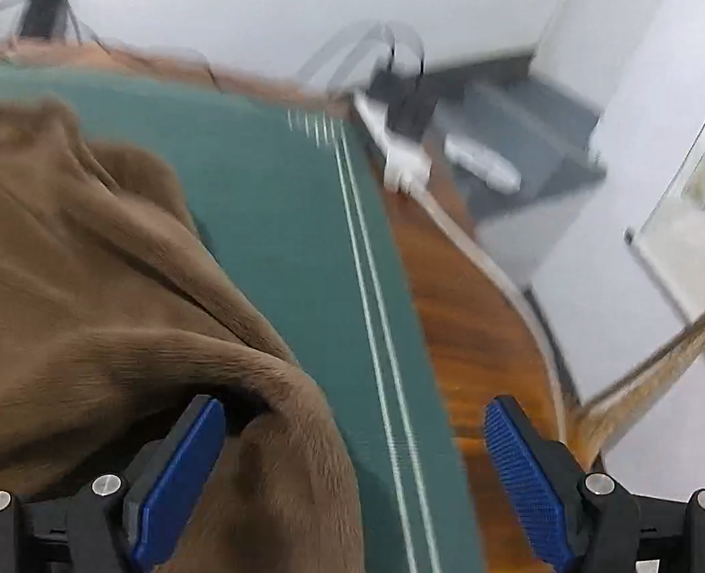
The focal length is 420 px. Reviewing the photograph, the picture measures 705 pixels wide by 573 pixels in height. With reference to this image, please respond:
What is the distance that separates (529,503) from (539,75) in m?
2.202

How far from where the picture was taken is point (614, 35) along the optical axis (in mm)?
1243

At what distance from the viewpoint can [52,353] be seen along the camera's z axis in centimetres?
12.1

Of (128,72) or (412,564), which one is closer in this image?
(412,564)

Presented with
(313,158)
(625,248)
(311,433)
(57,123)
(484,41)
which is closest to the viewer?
(311,433)

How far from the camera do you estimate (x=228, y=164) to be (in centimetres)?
34.6

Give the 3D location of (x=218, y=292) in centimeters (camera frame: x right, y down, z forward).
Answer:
(-5.7, 0.3, 17.2)

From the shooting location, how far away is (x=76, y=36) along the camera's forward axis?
1.433 meters

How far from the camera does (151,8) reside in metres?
1.442

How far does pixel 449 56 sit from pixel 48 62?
182.0cm

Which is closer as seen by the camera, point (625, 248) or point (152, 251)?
point (152, 251)

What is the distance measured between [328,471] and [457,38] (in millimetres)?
2086

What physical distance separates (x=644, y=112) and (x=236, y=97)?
4.355 ft

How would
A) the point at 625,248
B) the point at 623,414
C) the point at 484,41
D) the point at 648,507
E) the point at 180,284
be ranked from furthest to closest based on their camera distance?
the point at 484,41 → the point at 625,248 → the point at 623,414 → the point at 180,284 → the point at 648,507

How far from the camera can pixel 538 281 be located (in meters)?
1.462

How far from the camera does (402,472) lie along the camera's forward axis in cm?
18.6

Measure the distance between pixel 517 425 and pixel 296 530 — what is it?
0.070m

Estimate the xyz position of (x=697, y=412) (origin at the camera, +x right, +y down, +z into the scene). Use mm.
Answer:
(839, 310, 711)

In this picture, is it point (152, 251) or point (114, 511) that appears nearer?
point (114, 511)

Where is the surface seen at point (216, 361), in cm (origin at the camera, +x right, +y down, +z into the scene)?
(-4.5, 2.5, 13.2)

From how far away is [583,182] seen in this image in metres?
1.244

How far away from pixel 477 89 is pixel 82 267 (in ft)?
6.804

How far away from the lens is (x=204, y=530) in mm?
110
